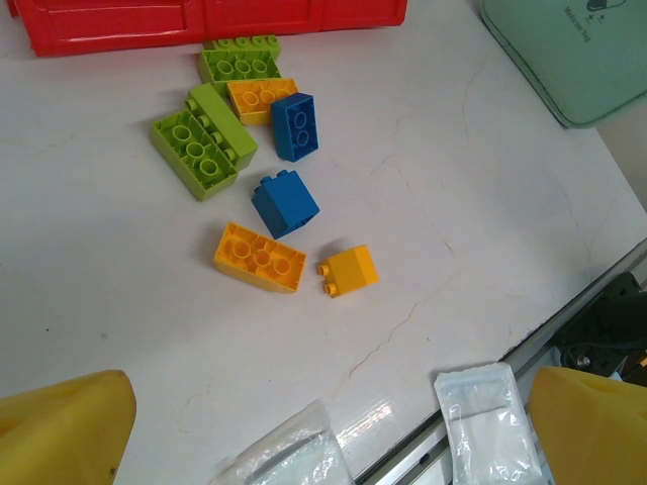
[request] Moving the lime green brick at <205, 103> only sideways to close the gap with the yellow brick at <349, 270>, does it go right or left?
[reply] right
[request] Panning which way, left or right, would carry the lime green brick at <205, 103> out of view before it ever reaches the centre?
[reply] right
